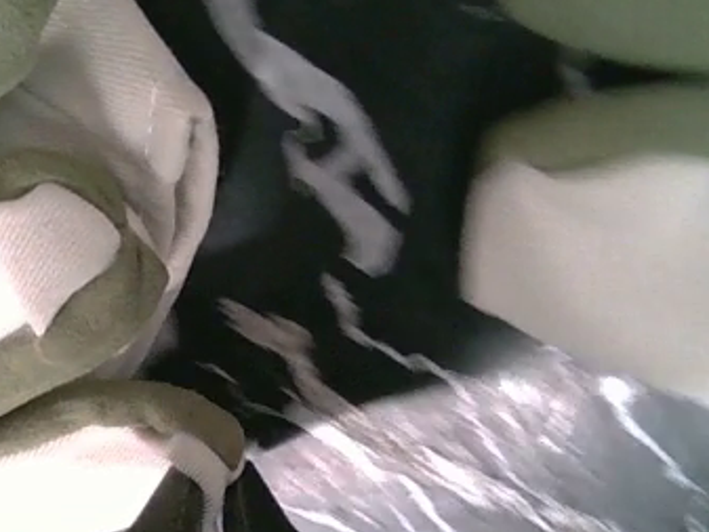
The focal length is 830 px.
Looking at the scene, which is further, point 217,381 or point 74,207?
point 217,381

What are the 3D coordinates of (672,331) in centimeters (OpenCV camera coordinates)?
(4.0, 0.9, 11.0)

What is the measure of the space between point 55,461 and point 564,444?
0.084m

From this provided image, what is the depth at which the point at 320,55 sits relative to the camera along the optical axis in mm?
113

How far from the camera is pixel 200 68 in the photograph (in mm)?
117

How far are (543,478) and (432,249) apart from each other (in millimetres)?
45

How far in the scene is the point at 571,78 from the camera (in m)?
0.108

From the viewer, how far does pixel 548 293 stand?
11.2cm

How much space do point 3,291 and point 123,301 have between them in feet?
0.053

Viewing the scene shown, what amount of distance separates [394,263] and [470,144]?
0.069 feet

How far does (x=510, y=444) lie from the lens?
0.137m

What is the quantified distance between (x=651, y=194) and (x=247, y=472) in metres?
0.071

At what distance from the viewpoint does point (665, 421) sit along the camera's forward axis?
0.128 metres

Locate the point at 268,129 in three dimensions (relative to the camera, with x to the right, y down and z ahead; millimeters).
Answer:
(-12, -19, 119)

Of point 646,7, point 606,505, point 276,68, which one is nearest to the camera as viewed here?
point 646,7

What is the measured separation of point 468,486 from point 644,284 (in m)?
0.052

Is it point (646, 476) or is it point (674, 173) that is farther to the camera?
point (646, 476)

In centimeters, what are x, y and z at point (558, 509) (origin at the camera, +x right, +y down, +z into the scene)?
(3.4, 4.1, 14.1)

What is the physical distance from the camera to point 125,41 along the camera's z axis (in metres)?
0.106

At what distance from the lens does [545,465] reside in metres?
0.137

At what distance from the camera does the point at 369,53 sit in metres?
0.112

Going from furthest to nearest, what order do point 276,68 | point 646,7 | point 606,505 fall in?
1. point 606,505
2. point 276,68
3. point 646,7
